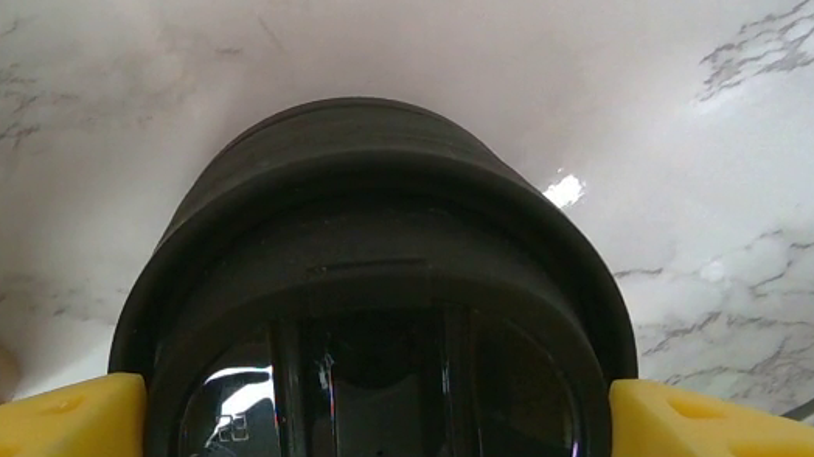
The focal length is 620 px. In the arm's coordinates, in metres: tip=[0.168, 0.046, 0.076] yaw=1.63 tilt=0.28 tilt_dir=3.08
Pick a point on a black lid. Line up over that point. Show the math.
Black lid: pixel (375, 246)
Where the gripper would land: (377, 405)
Gap right in the image ≈ 0.000 m
Gap up in the image ≈ 0.026 m
Image right, in the arm's axes = (cos(yaw), sin(yaw)) = (cos(1.63), sin(1.63)) = (-0.059, 0.998)
Image up, in the arm's axes = (-sin(yaw), cos(yaw)) = (-0.998, -0.059)
Move = gap right × image right + gap up × image up = 0.000 × (-0.059, 0.998) + 0.026 × (-0.998, -0.059) = (-0.026, -0.002) m
Target = tip + move = (0.168, 0.046) + (-0.026, -0.002) = (0.142, 0.044) m
Length of the move = √((-0.026)² + (-0.002)²) = 0.026 m
Lined up already (within 0.02 m)? 0.026 ≥ 0.02, so no
